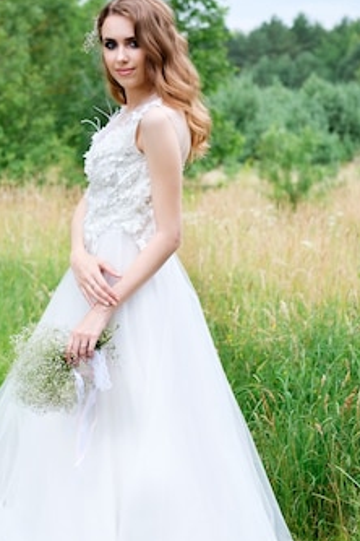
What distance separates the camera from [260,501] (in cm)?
370

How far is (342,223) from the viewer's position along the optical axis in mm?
8817

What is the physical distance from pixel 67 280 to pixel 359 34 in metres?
67.1

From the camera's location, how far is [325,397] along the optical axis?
14.7 feet

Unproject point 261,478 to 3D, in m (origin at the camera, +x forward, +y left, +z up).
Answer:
(3.81, -0.30, -0.77)

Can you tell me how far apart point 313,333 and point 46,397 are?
201 centimetres

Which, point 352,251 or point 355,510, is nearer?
point 355,510

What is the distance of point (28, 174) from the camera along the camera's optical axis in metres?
18.4

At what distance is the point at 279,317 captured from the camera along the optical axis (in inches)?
216

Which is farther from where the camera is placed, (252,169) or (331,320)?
(252,169)

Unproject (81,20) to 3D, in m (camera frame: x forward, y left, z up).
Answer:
(23.27, 2.27, 5.79)

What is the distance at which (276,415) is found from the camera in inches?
187

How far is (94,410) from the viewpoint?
12.0 feet

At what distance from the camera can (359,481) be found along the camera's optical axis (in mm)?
4339

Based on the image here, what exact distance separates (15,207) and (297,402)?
7783 millimetres

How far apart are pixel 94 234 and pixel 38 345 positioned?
49cm

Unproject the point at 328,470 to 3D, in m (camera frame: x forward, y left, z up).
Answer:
(4.38, -0.63, -0.85)

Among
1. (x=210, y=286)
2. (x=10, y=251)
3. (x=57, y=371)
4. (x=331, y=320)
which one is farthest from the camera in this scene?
(x=10, y=251)

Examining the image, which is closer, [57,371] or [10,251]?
[57,371]

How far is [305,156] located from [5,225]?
7091 millimetres

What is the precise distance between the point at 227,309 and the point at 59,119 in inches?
682

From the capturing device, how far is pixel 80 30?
75.9ft

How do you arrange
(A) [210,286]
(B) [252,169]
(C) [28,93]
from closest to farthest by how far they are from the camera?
(A) [210,286] < (C) [28,93] < (B) [252,169]
